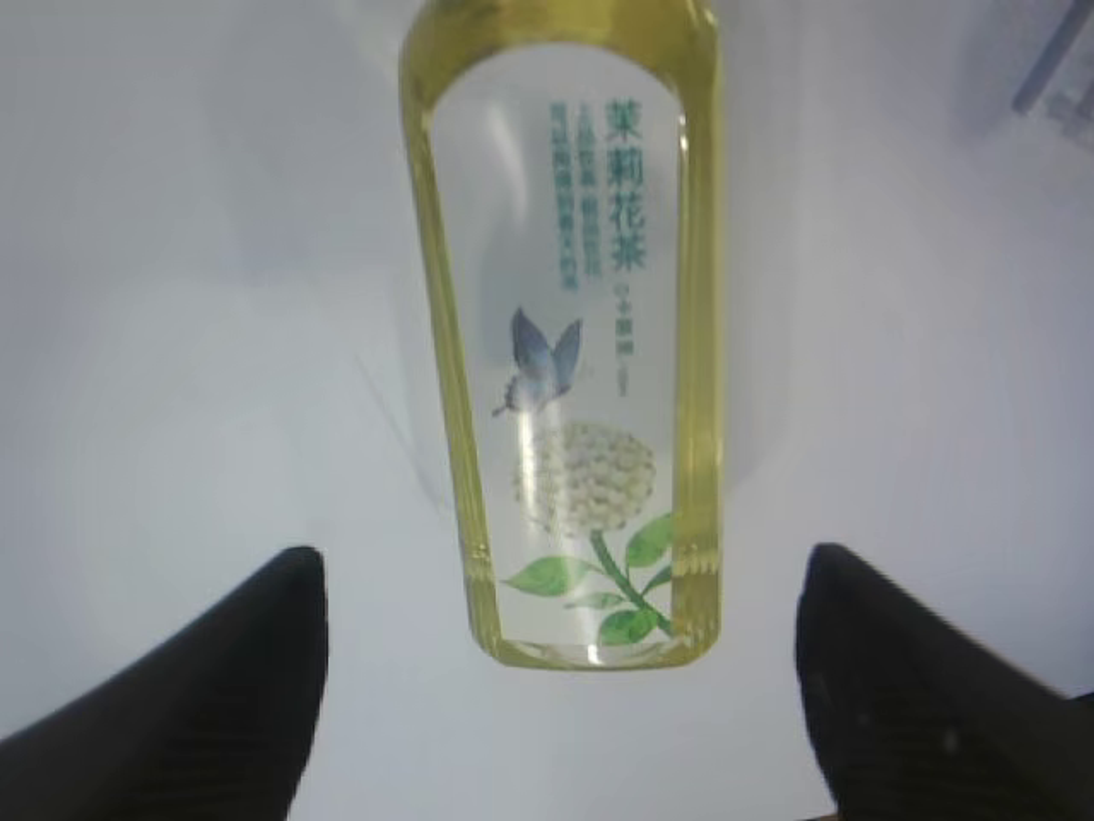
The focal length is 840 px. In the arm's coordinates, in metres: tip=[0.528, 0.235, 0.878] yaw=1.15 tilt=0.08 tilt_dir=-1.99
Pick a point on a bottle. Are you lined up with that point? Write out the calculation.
Bottle: at (559, 118)
Spot straight below the gripper: (579, 457)
Offset right in the picture ≈ -0.004 m
Offset up in the picture ≈ 0.063 m
Picture right, in the arm's axes = (cos(yaw), sin(yaw)) = (cos(1.15), sin(1.15)) = (0.408, 0.913)
Picture up, in the arm's axes = (-sin(yaw), cos(yaw)) = (-0.913, 0.408)
Move = offset right × picture right + offset up × picture up = -0.004 × (0.408, 0.913) + 0.063 × (-0.913, 0.408) = (-0.059, 0.022) m
Goal = tip + move = (0.528, 0.235) + (-0.059, 0.022) = (0.469, 0.257) m
Length of the move = √((-0.059)² + 0.022²) = 0.063 m
Lined up (within 0.02 m)? 0.063 ≥ 0.02, so no
